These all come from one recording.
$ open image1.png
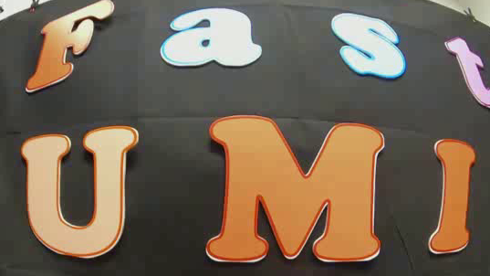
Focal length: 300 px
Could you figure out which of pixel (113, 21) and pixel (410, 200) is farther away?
pixel (113, 21)
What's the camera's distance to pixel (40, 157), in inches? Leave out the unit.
23.2
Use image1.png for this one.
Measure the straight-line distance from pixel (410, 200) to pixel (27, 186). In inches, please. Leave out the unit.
35.9
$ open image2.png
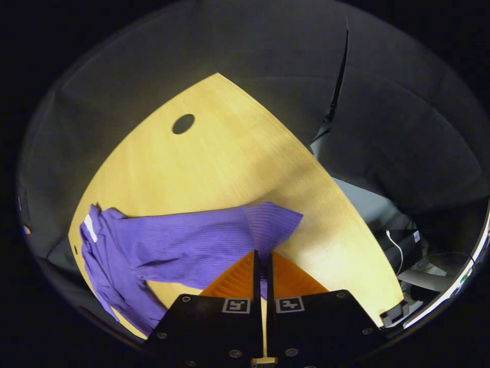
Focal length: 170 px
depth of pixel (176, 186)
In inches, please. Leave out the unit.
10.4
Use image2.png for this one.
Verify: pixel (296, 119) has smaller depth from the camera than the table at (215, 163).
No.
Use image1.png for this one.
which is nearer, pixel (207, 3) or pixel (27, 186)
pixel (27, 186)
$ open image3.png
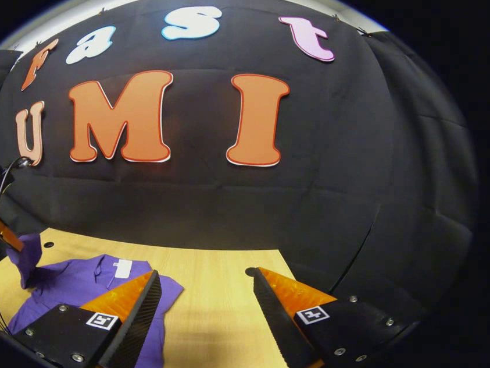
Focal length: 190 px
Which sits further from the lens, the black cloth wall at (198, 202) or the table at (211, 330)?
black cloth wall
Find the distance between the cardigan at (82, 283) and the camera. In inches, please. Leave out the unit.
11.6
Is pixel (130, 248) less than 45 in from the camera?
Yes.
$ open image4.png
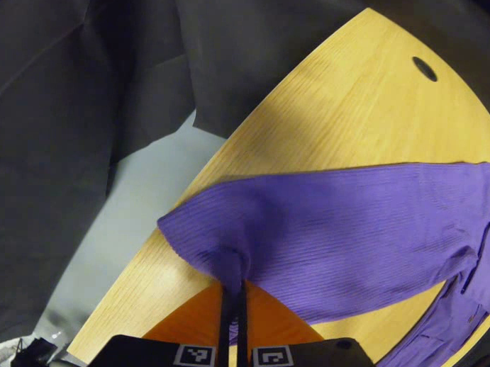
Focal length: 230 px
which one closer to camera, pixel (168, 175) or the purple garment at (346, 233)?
purple garment at (346, 233)
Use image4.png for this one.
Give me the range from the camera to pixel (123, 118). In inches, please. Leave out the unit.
25.0
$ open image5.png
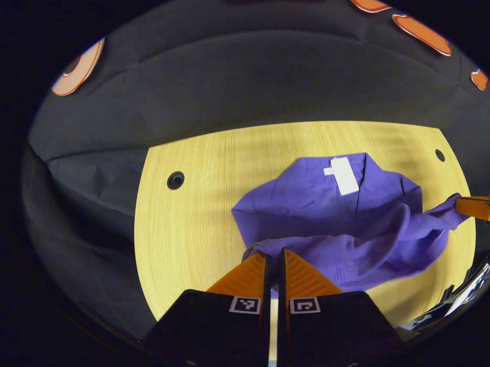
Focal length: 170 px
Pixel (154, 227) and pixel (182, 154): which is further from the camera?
pixel (182, 154)
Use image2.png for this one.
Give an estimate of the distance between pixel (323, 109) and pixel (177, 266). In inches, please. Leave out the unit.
30.7
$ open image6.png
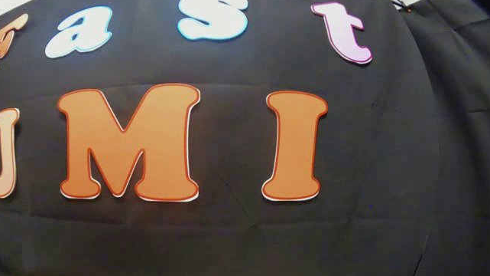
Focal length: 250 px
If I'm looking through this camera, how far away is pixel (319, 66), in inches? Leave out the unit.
25.6
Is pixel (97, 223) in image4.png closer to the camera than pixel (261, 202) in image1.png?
No.
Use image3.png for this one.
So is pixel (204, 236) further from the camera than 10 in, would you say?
Yes.
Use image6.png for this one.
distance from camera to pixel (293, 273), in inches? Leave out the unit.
25.1
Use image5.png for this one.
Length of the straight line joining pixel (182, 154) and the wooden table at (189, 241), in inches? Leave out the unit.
11.0
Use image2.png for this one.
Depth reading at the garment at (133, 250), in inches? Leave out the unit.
9.6
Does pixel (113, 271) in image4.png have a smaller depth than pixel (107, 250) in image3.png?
No.
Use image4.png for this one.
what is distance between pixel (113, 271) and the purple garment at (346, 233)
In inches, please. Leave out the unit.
45.7
